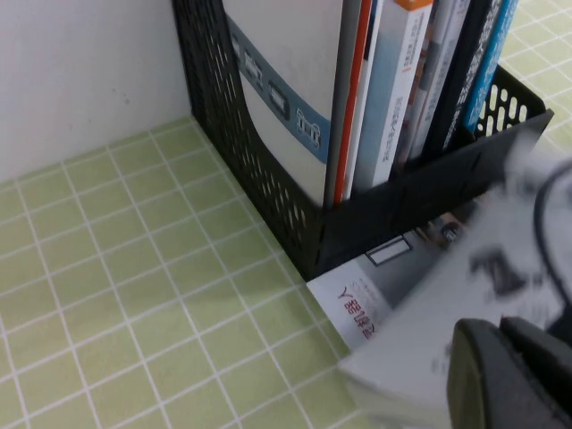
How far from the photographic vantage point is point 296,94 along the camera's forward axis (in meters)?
0.373

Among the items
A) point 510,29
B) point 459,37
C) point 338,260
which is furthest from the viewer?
point 510,29

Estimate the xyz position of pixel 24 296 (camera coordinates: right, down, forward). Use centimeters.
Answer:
(-24.3, 7.0, 50.7)

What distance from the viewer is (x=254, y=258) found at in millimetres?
532

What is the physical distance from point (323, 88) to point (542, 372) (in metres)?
0.268

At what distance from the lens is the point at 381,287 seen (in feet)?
1.623

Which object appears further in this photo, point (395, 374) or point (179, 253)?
point (179, 253)

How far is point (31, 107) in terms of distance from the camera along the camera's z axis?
0.544 metres

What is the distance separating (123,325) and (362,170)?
25.2cm

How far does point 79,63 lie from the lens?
535 millimetres

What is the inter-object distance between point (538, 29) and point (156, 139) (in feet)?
1.803

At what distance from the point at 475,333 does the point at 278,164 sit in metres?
0.372

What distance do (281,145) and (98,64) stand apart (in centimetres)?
23.1

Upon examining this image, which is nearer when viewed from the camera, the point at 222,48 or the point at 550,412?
the point at 550,412

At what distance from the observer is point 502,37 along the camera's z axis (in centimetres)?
42.7

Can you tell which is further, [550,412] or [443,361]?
[443,361]

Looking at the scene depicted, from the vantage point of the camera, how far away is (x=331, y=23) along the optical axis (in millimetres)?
297

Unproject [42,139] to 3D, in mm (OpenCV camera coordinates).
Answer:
(-258, -86, 578)

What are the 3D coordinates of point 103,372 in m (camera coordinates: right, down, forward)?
(-0.156, 0.128, 0.464)

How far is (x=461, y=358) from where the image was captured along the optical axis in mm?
109

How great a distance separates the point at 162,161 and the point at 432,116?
0.299m

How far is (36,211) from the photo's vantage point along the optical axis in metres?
0.567

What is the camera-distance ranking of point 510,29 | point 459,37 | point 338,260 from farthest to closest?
1. point 510,29
2. point 338,260
3. point 459,37
